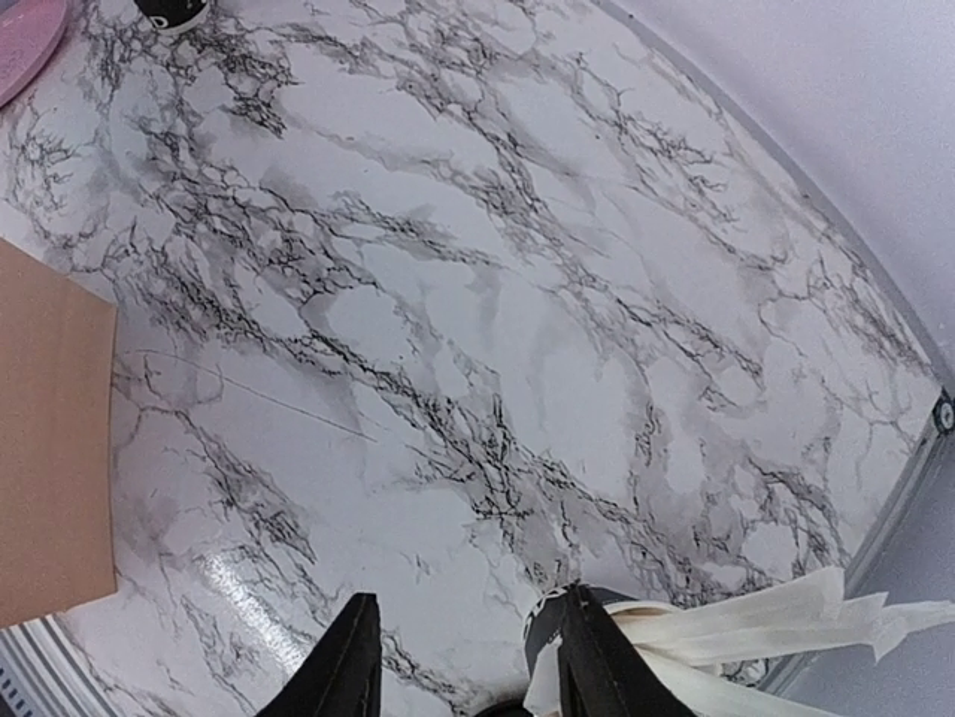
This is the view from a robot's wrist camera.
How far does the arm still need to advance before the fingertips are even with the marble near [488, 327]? 9.7 inches.
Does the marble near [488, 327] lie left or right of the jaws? Right.
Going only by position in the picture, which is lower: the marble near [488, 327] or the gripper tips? The gripper tips.
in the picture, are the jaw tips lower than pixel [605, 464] Yes.
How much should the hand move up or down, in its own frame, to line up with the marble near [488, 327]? 1.7 inches down.
